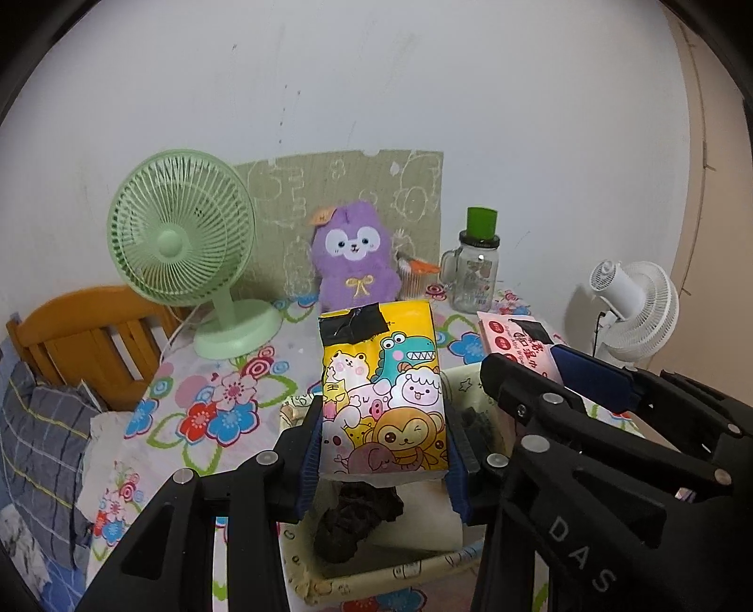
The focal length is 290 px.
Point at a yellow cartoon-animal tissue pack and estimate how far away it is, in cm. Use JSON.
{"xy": [382, 426], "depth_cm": 9.7}
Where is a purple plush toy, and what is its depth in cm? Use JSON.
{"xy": [351, 247], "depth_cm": 45.5}
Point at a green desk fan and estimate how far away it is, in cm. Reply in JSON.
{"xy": [181, 228], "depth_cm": 26.4}
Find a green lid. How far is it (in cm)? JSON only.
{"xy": [482, 220], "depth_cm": 42.3}
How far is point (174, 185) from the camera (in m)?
0.24
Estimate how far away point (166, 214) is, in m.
0.25
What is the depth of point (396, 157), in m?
0.47
